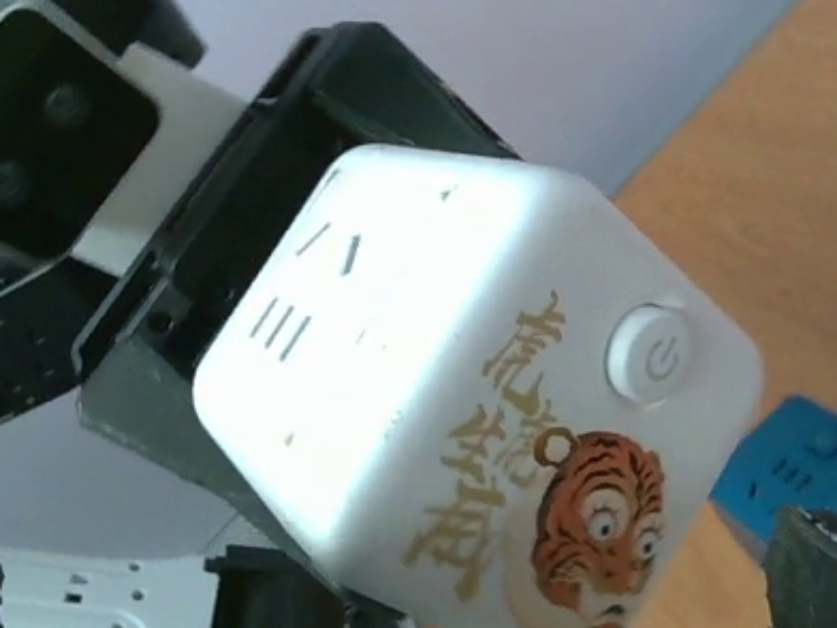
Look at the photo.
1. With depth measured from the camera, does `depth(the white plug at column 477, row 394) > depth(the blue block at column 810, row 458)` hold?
No.
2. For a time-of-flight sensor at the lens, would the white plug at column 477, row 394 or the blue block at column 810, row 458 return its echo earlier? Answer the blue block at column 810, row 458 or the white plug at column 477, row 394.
The white plug.
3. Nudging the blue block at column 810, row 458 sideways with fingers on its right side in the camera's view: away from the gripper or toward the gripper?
Toward the gripper.
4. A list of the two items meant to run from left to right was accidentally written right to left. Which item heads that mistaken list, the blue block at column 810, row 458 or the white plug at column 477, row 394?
The blue block.
